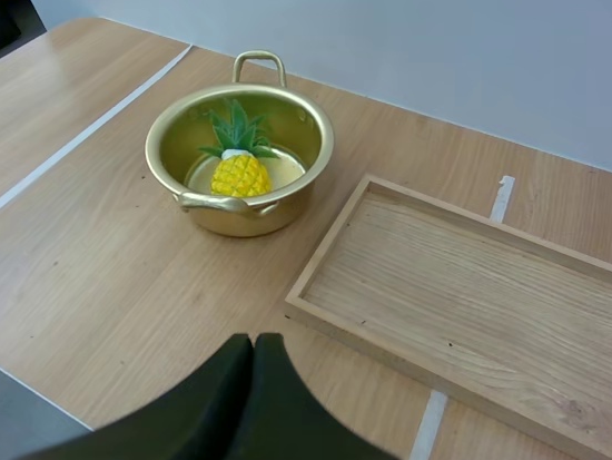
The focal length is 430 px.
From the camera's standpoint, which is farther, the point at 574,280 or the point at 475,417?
the point at 574,280

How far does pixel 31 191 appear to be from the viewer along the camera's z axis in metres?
0.438

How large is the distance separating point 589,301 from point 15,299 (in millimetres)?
480

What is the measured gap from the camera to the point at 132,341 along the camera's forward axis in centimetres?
33.8

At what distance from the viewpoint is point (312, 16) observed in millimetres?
495

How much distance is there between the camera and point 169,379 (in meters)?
0.319

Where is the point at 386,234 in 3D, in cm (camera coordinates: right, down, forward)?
(7.4, 0.4, 39.5)

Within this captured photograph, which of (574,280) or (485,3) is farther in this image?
(485,3)

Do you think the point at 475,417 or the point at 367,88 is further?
the point at 367,88

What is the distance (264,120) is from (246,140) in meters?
0.049

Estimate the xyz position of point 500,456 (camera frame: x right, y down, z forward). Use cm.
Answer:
(13.2, 15.4, 28.9)

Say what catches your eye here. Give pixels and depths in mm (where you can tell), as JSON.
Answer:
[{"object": "wooden tray", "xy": [480, 297], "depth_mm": 354}, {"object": "pot", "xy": [201, 212]}]

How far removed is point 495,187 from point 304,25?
0.940 feet

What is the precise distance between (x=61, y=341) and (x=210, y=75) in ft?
1.231

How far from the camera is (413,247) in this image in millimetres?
385

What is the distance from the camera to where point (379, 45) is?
1.581 feet

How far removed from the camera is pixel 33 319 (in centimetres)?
35.0

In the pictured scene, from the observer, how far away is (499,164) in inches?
18.30
